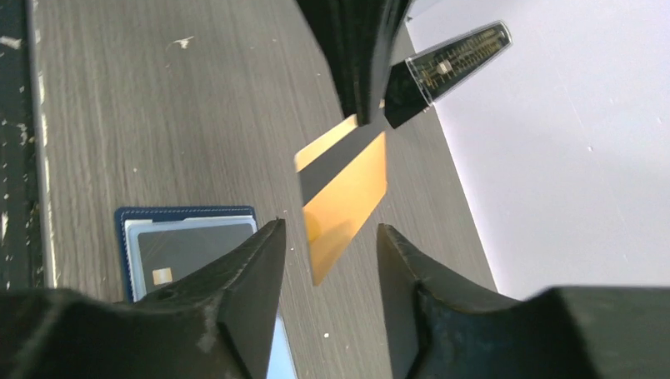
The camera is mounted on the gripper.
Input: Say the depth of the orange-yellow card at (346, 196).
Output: 15.0 cm.
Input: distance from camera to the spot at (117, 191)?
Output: 21.9 cm.
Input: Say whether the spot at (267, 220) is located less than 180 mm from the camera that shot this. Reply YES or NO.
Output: NO.
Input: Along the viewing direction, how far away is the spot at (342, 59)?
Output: 13.9 cm.
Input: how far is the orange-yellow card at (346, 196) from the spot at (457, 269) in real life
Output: 48.9 cm.
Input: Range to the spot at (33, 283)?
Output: 17.4 cm.
